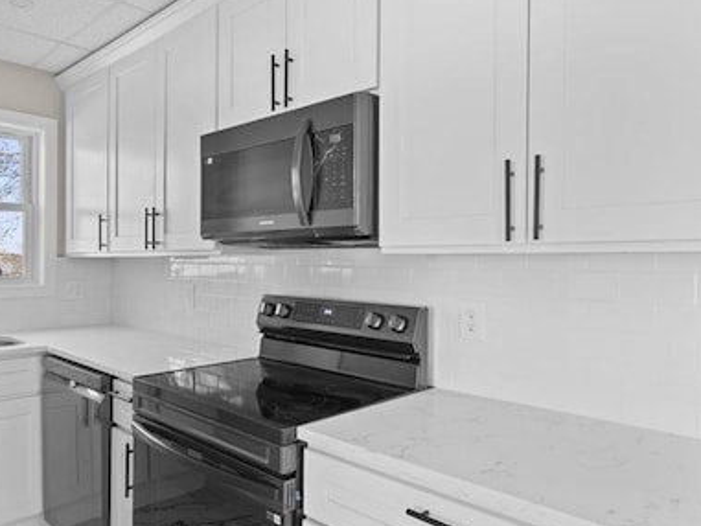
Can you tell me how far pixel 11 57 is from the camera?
288cm

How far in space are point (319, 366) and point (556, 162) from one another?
1.13 meters

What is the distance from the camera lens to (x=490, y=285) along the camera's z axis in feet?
5.80

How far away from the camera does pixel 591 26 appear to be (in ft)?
4.20

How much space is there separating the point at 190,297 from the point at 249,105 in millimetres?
1219

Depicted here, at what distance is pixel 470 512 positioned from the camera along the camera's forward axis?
1099mm

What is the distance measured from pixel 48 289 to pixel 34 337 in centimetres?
39

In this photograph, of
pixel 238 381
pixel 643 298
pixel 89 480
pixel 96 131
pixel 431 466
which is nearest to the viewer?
pixel 431 466

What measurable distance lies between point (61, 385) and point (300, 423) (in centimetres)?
151

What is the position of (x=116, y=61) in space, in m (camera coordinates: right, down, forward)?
(-1.19, -1.02, 2.72)

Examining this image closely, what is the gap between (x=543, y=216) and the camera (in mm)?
1353

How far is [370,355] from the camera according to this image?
1.96 m

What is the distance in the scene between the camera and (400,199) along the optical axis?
5.26ft

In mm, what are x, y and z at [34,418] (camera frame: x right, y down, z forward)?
(-1518, 746, 2518)

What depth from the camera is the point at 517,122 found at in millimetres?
1385

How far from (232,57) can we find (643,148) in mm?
1434

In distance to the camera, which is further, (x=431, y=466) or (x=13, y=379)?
(x=13, y=379)

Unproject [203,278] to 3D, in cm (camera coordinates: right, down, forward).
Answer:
(-75, 8, 275)

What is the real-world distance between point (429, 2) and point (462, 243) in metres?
0.65

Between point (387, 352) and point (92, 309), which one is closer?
point (387, 352)

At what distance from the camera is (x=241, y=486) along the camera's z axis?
145 cm

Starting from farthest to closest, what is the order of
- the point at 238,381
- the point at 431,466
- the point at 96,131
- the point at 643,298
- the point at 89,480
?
the point at 96,131 > the point at 89,480 > the point at 238,381 > the point at 643,298 > the point at 431,466

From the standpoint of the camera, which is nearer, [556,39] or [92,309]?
[556,39]
